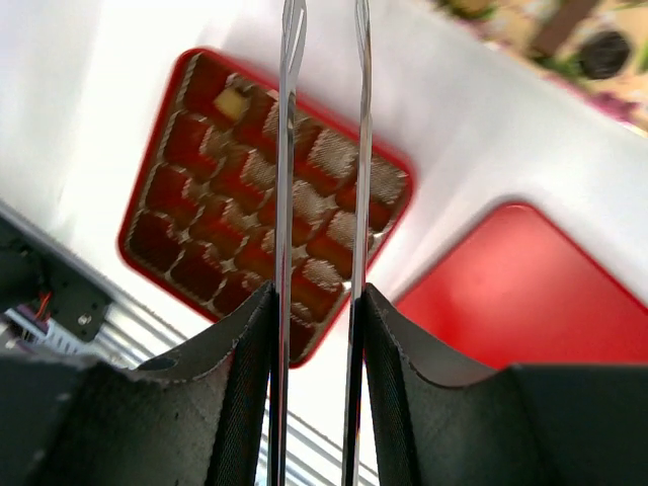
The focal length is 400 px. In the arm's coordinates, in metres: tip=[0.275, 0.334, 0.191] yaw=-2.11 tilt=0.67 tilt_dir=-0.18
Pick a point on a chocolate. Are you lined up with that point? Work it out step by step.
Chocolate: pixel (603, 55)
Where the gripper would land, going straight down: (372, 223)
Gap right in the image: about 0.131 m
Gap up in the image: about 0.105 m
Image right, in the arm's axes = (cos(yaw), sin(yaw)) = (cos(-2.11), sin(-2.11)) = (-0.513, -0.858)
Image up, in the arm's axes = (-sin(yaw), cos(yaw)) = (0.858, -0.513)
Move = gap right * image right + gap up * image up = 0.131 * (-0.513, -0.858) + 0.105 * (0.858, -0.513) = (0.023, -0.166) m
Target = tip + move = (0.275, 0.334) + (0.023, -0.166) = (0.298, 0.168) m
Distance to move = sqrt(0.023^2 + (-0.166)^2) = 0.168 m
Lined up (within 0.02 m)? 0.168 >= 0.02, so no
